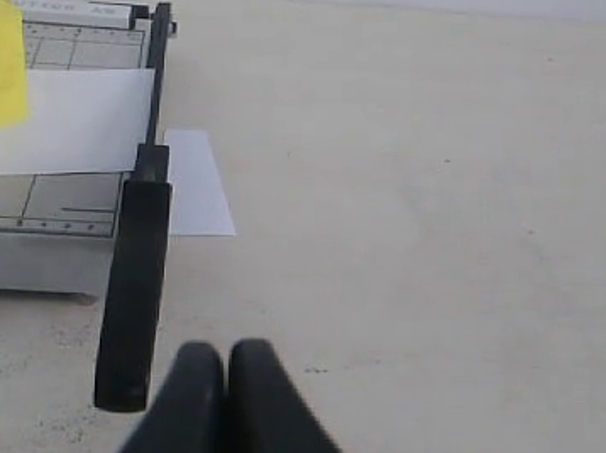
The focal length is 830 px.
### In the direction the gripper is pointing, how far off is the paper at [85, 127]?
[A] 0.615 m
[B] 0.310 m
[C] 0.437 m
B

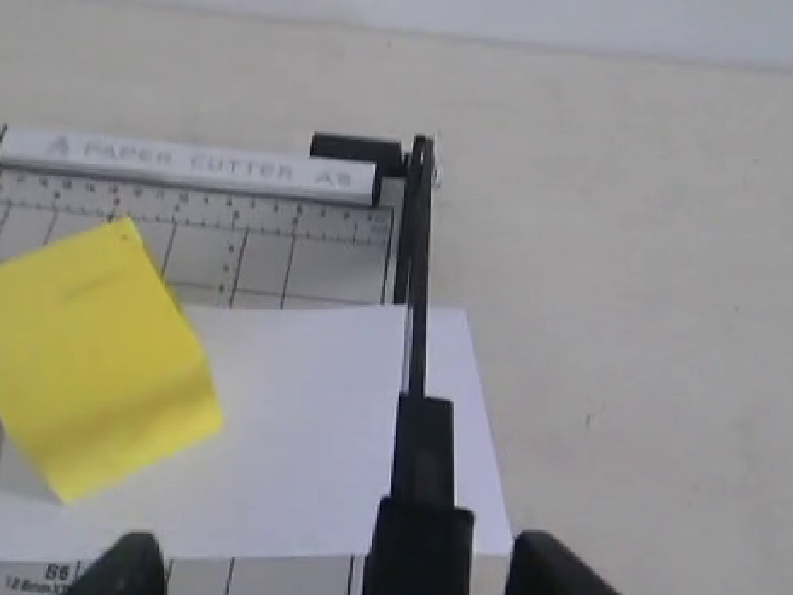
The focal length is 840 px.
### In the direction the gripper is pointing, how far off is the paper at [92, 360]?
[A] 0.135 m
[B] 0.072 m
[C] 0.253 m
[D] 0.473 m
A

